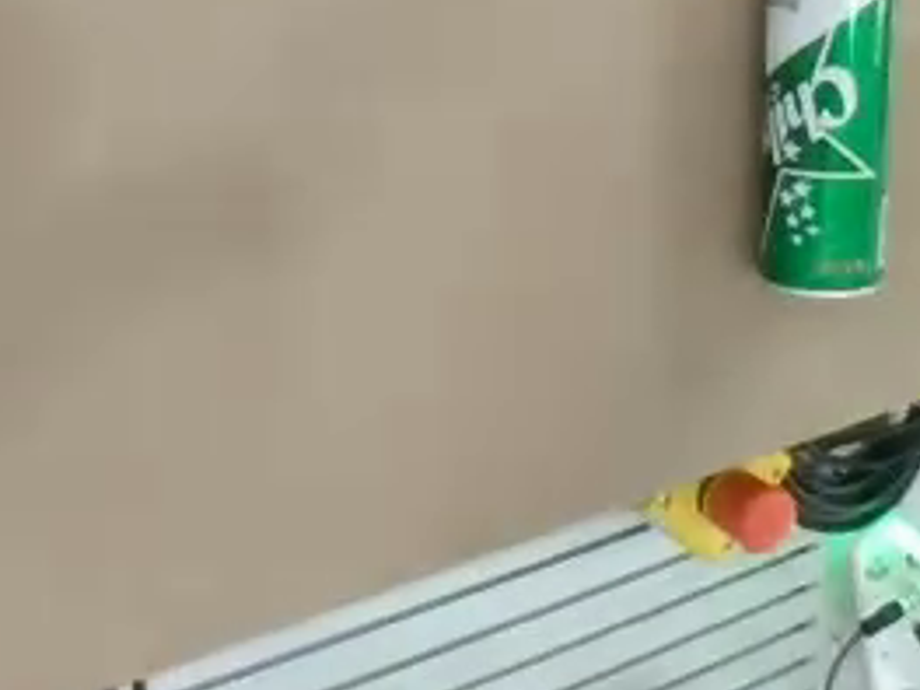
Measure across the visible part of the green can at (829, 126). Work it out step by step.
Real size ≈ 4.9 cm
Opposite edges: (763, 125), (886, 128)
Apparent size = √((886 - 763)² + (128 - 125)²) = 123 px
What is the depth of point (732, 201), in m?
0.511
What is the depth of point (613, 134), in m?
0.469
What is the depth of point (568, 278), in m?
0.482
